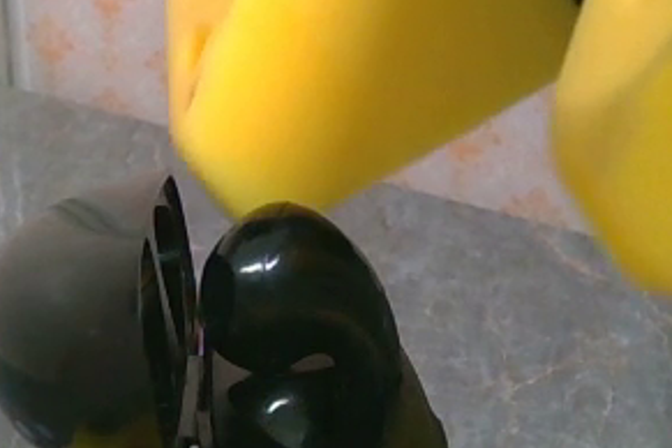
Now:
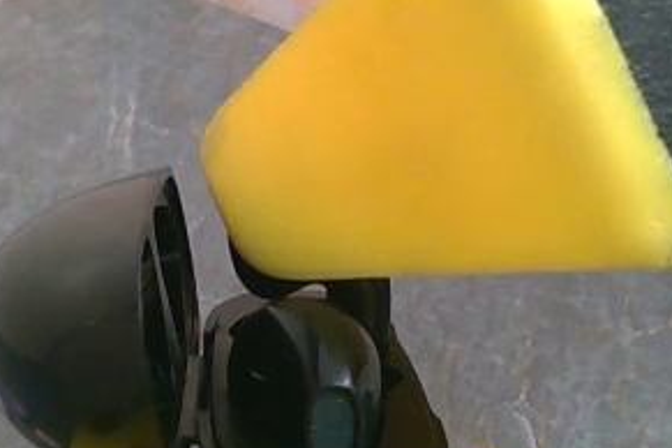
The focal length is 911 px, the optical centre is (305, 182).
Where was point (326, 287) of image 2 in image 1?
moved
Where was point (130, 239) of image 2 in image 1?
on the gripper
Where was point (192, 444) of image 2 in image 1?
on the gripper
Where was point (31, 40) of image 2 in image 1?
out of view
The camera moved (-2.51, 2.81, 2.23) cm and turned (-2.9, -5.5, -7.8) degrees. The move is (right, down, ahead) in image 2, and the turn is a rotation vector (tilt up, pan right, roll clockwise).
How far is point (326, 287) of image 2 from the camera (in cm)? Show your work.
Same point in image 1: it moved, so can't triangulate
Depth by eye ~ 8.2 cm
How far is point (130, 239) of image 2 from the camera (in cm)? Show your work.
Same point in image 1: it moves with the camera, so can't triangulate
Depth by eye ~ 6.8 cm
